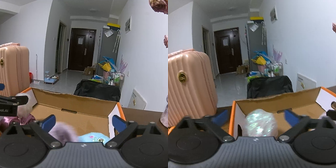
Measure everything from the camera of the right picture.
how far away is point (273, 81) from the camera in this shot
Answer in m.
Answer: 1.040 meters.
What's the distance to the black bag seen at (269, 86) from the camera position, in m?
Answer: 1.050 meters.
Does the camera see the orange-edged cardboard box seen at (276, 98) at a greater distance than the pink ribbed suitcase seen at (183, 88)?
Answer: Yes.
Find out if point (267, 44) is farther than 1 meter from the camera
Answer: Yes.
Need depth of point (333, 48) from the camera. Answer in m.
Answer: 0.579 meters.
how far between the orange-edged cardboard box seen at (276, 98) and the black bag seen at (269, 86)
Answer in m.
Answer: 0.764 meters.
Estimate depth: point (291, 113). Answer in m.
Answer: 0.118 meters.
